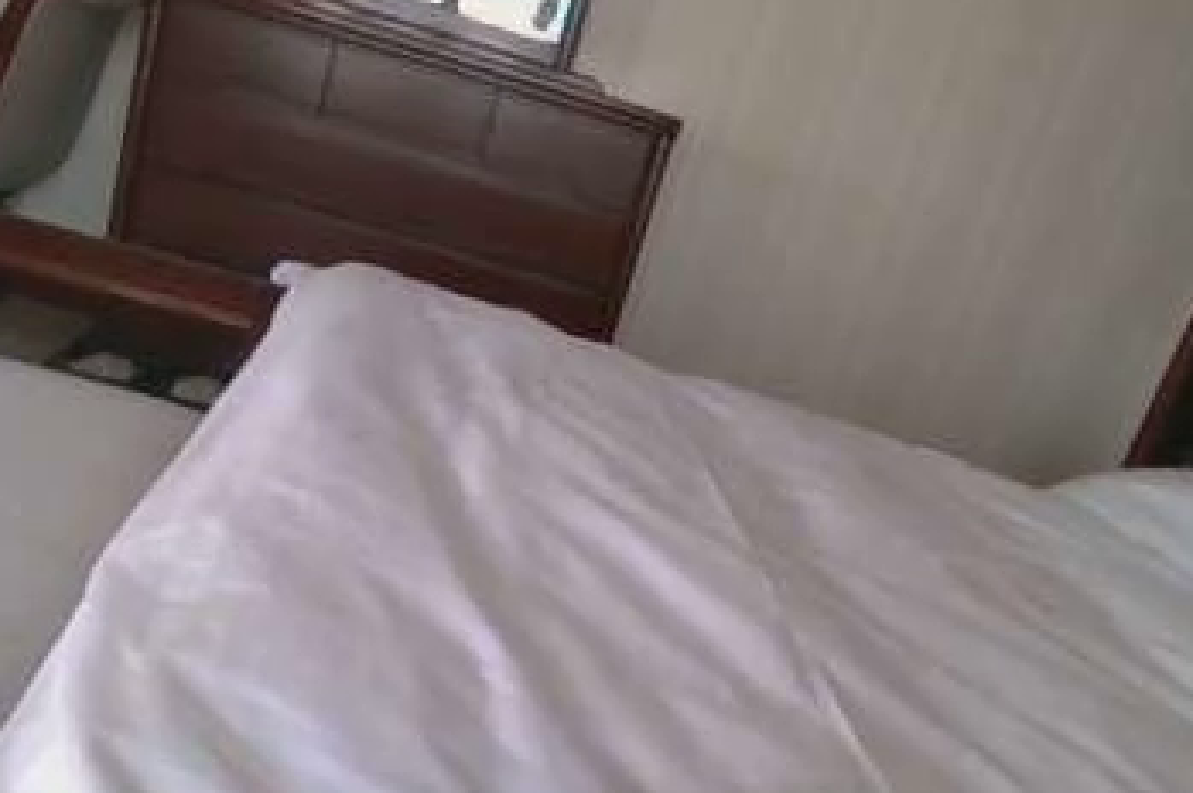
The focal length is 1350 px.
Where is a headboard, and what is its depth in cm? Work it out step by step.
Location: (302, 128)
Opposite edges: (134, 96), (643, 232)
Size in the image = √((643 - 134)² + (232 - 96)²) = 527 px
Real size ≈ 113.6 cm
Distance from the camera = focal length × real size / size in the image = 1350 × 113.6 / 527 = 291.0 cm
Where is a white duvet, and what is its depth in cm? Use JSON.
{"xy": [470, 586], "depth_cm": 78.8}
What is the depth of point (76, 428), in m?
1.35
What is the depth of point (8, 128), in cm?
274.2
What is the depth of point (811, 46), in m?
3.33
